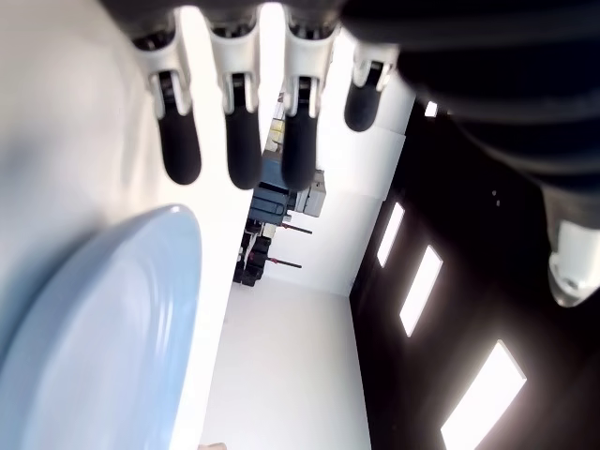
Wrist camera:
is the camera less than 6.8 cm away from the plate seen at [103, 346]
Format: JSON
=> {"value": false}
